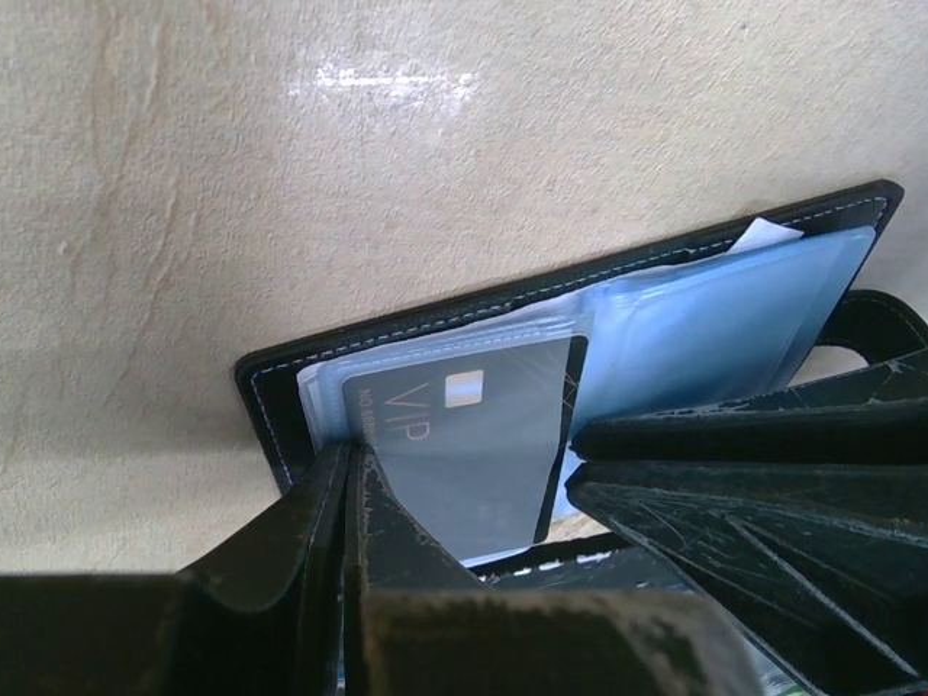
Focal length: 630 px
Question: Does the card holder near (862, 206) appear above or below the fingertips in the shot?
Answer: above

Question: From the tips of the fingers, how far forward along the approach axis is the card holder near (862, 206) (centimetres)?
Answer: 4.0

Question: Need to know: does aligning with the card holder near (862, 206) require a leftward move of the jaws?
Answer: no

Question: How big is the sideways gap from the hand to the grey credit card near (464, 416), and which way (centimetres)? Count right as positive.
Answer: 2.7

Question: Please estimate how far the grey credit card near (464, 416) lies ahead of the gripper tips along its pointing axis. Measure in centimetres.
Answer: 0.7

